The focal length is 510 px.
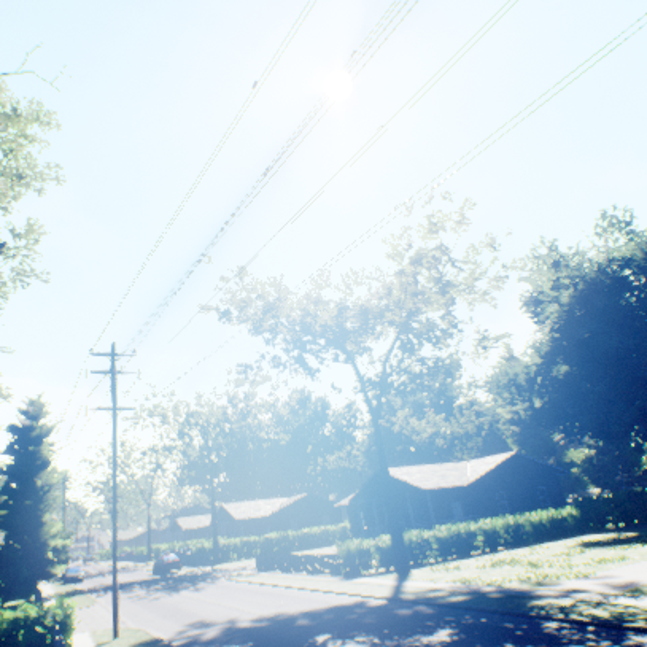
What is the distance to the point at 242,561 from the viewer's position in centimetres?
5321

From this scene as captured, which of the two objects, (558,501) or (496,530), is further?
(558,501)

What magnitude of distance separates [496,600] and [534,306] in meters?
37.6

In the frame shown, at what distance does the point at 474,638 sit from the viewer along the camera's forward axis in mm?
13752

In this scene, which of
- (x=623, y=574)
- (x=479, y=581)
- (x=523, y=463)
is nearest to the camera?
(x=623, y=574)

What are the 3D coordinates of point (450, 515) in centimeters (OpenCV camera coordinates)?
(1071, 1675, 4530)

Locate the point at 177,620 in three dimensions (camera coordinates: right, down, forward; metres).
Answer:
(-6.41, 12.88, 21.40)

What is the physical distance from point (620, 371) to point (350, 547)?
26.6 m

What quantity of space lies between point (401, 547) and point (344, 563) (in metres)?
3.72

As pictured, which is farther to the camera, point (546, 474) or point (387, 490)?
point (546, 474)

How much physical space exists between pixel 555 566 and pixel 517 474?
73.6 ft

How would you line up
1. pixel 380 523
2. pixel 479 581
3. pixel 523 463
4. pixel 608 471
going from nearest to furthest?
pixel 479 581 < pixel 523 463 < pixel 380 523 < pixel 608 471

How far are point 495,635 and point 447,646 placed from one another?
4.90ft

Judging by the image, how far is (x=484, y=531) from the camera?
35.1 meters

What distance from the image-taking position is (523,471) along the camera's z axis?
4665cm

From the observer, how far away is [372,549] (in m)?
31.7

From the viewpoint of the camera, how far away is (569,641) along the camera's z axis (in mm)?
12635

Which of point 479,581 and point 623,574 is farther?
point 479,581

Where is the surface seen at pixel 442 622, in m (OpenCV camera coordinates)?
(3.54, 9.17, 15.95)

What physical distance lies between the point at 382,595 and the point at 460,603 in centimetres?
444

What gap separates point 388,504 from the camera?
97.5 feet

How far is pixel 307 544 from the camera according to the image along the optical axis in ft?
204

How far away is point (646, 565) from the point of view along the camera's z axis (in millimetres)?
22158
